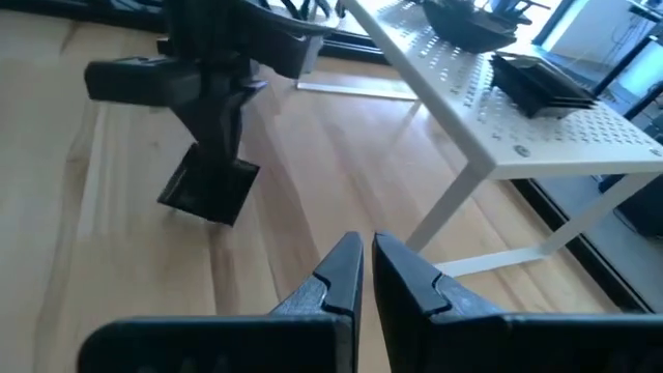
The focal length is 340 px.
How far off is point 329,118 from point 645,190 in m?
2.73

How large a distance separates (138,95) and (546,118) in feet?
0.89

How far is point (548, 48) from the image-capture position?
426.7cm

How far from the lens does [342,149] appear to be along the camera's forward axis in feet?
1.33

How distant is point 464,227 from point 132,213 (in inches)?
12.85

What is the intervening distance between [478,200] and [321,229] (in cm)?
22.0

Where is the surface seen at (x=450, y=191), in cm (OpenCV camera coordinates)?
(7.2, 0.3, 21.5)

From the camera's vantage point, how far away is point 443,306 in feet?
0.20

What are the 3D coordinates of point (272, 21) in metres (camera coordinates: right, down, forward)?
(-0.043, -0.110, 0.222)

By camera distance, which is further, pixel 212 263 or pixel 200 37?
pixel 212 263

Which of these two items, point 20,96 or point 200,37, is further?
point 20,96

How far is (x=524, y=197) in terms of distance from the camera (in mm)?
456

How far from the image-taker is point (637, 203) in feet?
7.37

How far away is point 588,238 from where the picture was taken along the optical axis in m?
0.40

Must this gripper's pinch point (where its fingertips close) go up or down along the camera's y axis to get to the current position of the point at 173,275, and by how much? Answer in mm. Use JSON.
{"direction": "down", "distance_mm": 46}

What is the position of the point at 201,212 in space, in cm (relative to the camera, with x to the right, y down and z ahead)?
(-11.0, 2.2, 27.0)

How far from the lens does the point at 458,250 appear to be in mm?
349

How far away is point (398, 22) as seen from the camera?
0.30 m

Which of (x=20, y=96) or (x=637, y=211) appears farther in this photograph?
(x=637, y=211)

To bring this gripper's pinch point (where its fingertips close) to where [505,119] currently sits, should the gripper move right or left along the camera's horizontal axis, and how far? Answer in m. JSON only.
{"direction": "right", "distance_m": 0.102}

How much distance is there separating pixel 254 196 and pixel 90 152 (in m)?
0.14

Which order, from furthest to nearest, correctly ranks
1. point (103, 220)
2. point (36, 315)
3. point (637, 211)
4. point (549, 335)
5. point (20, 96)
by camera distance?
1. point (637, 211)
2. point (20, 96)
3. point (103, 220)
4. point (36, 315)
5. point (549, 335)

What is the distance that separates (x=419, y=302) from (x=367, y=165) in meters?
0.34

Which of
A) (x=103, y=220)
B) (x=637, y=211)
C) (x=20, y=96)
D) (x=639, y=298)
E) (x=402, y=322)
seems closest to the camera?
(x=402, y=322)

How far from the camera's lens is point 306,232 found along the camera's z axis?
30.4cm

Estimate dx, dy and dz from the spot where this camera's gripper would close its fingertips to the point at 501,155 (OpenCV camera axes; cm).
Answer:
(8.2, -3.5, 7.9)

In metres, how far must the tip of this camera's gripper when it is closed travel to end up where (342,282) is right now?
0.04
